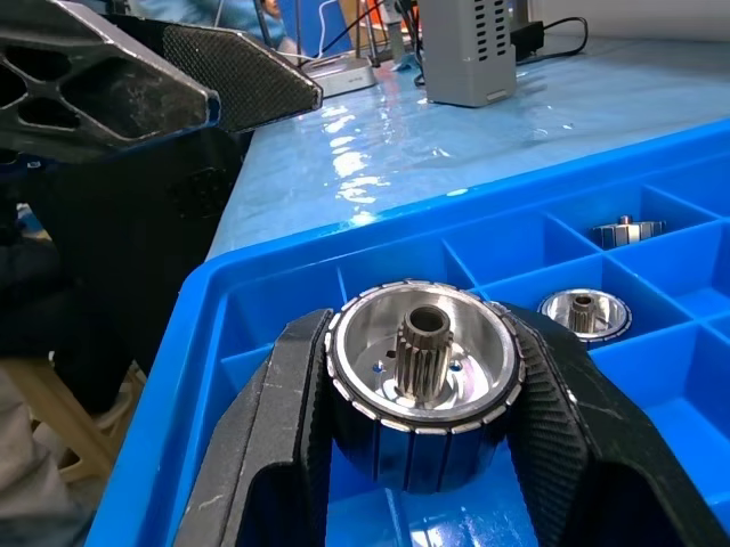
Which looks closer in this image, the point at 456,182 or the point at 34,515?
the point at 456,182

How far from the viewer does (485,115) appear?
22.11 inches

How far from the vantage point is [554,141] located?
16.58 inches

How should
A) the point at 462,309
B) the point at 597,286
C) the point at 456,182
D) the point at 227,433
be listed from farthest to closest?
1. the point at 456,182
2. the point at 597,286
3. the point at 462,309
4. the point at 227,433

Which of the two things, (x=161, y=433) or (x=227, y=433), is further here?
(x=161, y=433)

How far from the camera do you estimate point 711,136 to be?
8.89 inches

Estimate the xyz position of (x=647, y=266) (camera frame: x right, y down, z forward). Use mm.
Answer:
(128, -5, 191)

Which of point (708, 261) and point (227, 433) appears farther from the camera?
point (708, 261)

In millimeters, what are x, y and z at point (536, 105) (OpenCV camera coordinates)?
(228, -213, 548)

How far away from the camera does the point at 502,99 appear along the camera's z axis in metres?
0.607

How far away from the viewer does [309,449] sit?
0.208ft

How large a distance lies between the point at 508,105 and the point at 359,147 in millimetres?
204

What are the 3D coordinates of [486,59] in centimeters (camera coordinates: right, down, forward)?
(17.6, -28.4, 57.8)

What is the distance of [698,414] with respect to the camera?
15.3cm

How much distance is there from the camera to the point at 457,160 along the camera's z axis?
0.441 meters

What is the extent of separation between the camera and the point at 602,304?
175 millimetres

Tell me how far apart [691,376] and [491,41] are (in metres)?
0.541

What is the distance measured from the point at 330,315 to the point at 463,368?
0.097 feet

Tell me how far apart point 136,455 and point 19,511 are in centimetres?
103.3

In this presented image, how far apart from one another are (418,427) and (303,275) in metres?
0.156

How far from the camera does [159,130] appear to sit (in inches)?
3.27

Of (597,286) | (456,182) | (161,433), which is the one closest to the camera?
(161,433)

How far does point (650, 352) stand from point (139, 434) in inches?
6.39
